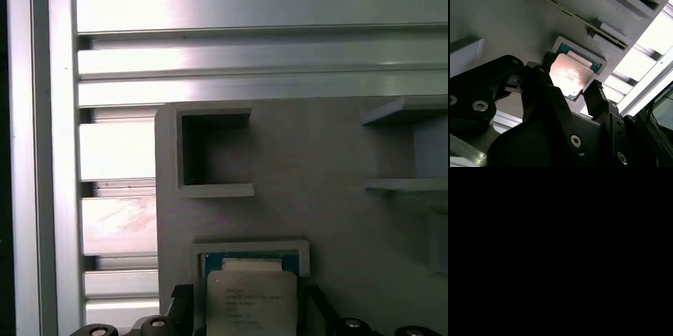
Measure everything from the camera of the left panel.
What's the camera depth reading for the cpu at (251, 311)?
=> 14.9 centimetres
How far is the spot at (270, 137) from me, looking through this camera?
=> 16.7 centimetres
Find how much deeper the spot at (6, 218) is than the spot at (182, 66) in this image.
=> 83.6 centimetres
Tell me the distance from the camera to the spot at (281, 175).
=> 16.6 centimetres
